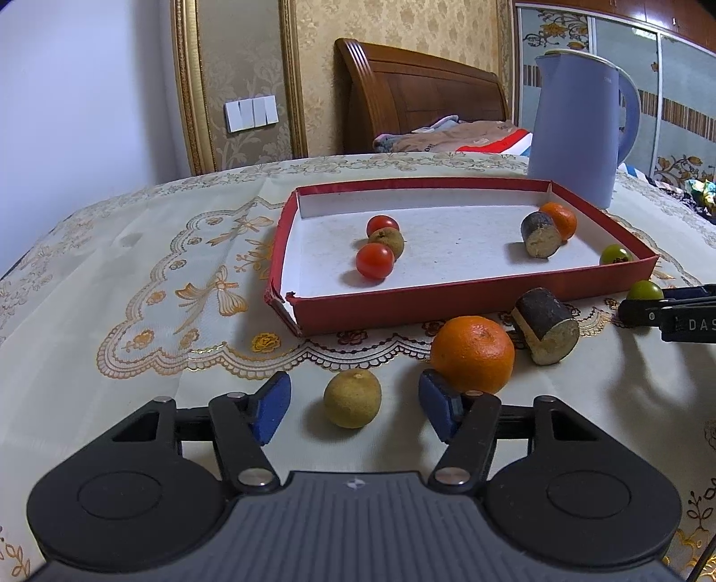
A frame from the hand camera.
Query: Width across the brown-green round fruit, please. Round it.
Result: ~0.03 m
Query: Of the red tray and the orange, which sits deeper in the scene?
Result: the red tray
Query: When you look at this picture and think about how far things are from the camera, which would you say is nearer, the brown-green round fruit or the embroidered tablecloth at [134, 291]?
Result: the brown-green round fruit
